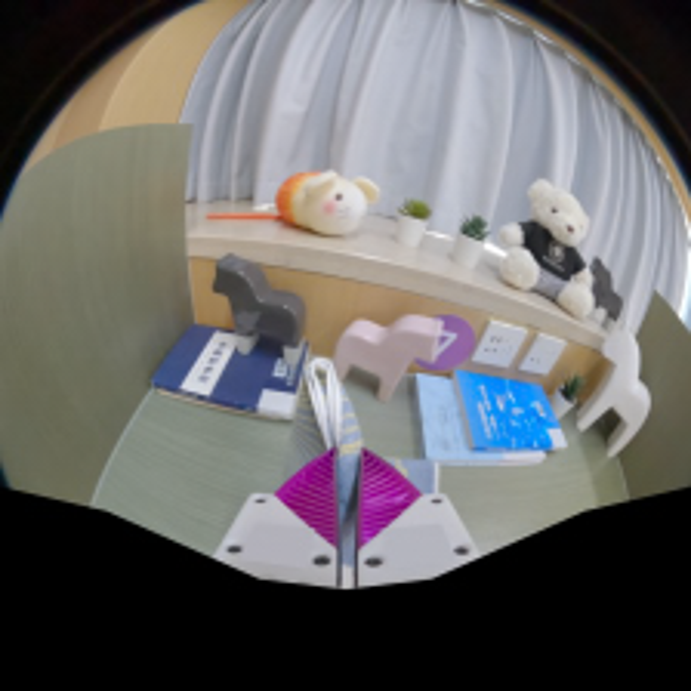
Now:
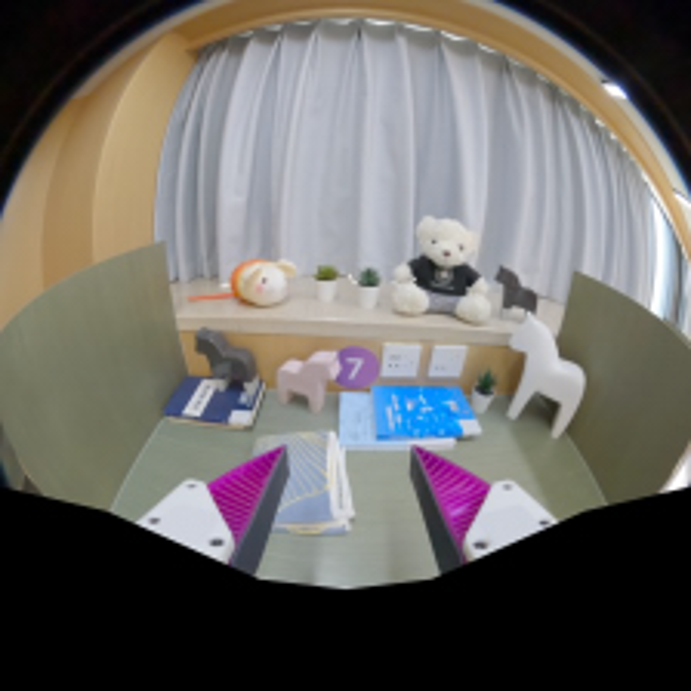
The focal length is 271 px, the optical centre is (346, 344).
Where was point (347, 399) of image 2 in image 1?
[424, 385]
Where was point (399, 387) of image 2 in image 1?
[485, 376]
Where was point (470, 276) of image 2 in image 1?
[577, 261]
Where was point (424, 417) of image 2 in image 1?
[517, 423]
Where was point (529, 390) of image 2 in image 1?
[606, 404]
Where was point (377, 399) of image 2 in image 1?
[465, 391]
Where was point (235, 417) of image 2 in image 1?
[269, 402]
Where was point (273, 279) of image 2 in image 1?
[350, 197]
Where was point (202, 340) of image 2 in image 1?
[226, 273]
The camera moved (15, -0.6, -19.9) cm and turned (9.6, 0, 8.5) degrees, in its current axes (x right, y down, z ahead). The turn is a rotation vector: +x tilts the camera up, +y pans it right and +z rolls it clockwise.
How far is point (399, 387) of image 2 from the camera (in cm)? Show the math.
In image 1: (485, 376)
Lens distortion: too large to triangulate
Estimated depth ≈ 65.9 cm
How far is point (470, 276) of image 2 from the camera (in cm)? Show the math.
In image 1: (577, 261)
Lens distortion: too large to triangulate
Estimated depth ≈ 61.1 cm
